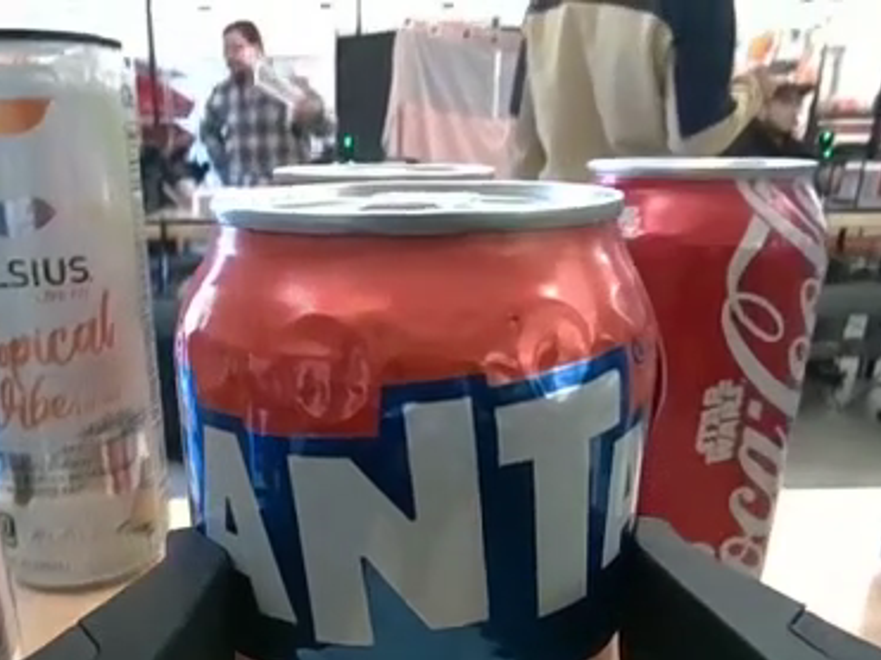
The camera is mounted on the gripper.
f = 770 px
Wiping the photo from its left edge toward its right edge, which gets reached sooner, the red Fanta can near (414, 502) or the Coca-Cola can near (734, 357)?
the red Fanta can
If the red Fanta can near (414, 502) is tapped gently on its right side as the camera sees it, so it shifts a bit, are the Coca-Cola can near (734, 357) and the red Fanta can near (414, 502) closer together or further apart afterwards?
further apart
Does `assert z(the red Fanta can near (414, 502)) <= z(the Coca-Cola can near (734, 357))` pass, with z the distance along the camera's optical axis?
yes
